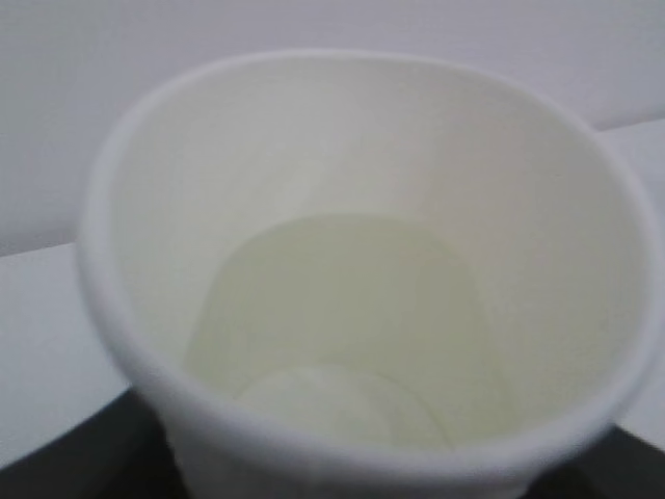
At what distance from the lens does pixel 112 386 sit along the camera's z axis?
0.222 metres

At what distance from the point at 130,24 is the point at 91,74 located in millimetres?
34

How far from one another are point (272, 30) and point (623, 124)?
37.8 cm

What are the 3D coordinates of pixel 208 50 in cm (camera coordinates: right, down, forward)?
(-7.2, -10.5, 29.6)

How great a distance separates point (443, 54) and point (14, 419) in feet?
1.086

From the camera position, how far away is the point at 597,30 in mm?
416

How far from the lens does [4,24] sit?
249 millimetres

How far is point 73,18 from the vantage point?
0.851ft

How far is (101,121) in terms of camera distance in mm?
295

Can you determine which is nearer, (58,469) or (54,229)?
(58,469)

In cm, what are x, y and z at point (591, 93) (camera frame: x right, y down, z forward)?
(23.0, -12.4, 45.9)

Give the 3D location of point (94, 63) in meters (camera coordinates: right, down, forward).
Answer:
(-0.127, -0.090, 0.276)

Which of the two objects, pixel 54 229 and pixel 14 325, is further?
pixel 54 229

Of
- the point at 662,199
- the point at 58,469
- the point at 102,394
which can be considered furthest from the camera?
the point at 662,199

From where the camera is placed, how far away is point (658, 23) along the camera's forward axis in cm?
43.9

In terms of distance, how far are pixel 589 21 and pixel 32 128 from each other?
402 mm

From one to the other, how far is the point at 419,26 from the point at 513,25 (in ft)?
0.270

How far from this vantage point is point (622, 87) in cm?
47.1

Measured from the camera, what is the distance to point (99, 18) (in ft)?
0.867

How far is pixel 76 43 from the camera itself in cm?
26.6

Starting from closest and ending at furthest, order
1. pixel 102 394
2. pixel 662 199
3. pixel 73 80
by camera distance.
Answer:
pixel 102 394 → pixel 73 80 → pixel 662 199

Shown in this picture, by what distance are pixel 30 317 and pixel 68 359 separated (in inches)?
1.49
